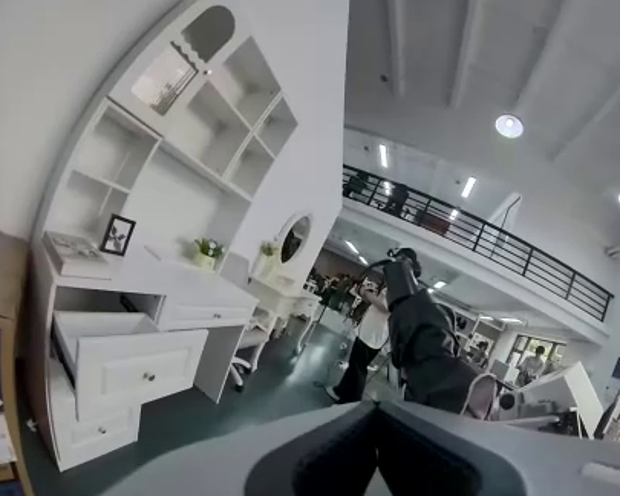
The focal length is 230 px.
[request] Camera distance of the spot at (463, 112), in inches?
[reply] I'd estimate 159.3 in.
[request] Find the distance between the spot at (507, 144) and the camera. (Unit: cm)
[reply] The camera is 379.1 cm from the spot at (507, 144).
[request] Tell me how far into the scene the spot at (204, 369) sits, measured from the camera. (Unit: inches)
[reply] 56.4 in, roughly.
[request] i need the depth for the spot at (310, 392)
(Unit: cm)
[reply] Around 203.9 cm.
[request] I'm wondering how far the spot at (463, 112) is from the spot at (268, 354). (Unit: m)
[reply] Looks like 5.798 m.
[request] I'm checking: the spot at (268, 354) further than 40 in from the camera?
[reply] Yes.
